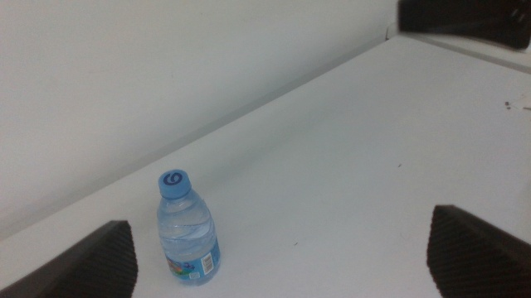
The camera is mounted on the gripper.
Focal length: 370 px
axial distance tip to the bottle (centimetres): 24.8
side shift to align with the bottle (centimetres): 8.9 to the left
